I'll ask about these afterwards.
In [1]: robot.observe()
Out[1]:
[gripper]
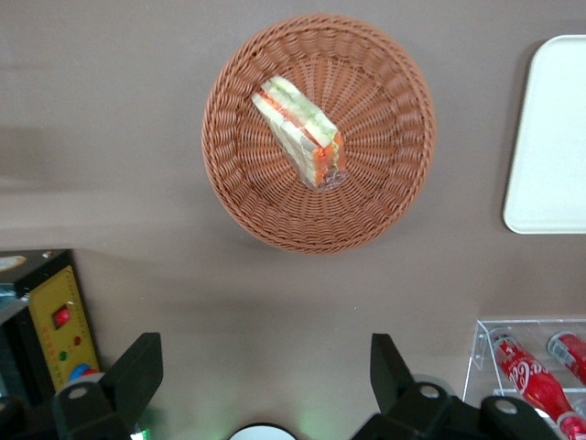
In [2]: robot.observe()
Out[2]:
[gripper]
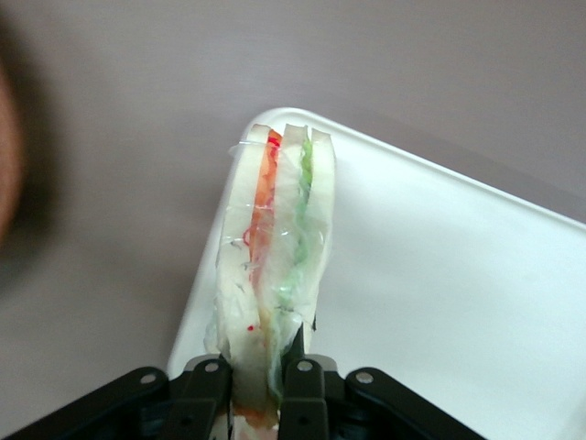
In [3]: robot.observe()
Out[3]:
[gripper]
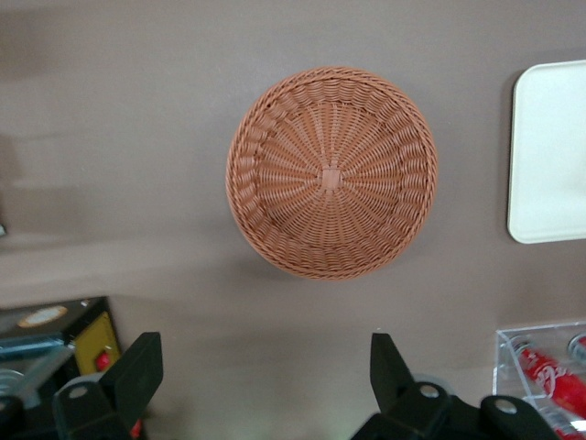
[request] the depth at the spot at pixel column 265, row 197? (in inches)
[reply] 21.2 in
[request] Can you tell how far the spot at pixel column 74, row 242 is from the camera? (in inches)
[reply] 22.2 in
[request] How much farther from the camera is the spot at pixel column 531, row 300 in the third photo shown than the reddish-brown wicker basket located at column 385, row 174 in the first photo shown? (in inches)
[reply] 3.8 in
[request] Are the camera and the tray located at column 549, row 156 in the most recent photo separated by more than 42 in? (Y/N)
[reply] N
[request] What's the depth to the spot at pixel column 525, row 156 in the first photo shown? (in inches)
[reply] 19.6 in
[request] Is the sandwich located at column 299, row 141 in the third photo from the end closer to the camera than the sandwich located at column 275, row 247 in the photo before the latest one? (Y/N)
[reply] N
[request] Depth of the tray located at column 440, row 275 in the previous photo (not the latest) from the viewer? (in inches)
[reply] 11.6 in
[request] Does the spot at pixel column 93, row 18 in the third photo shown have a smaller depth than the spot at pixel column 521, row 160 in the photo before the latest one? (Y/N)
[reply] N
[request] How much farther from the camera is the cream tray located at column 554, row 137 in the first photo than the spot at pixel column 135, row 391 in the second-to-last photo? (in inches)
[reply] 15.3 in
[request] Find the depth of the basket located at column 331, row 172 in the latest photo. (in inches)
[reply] 20.9 in
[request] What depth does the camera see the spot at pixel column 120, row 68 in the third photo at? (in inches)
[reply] 19.9 in
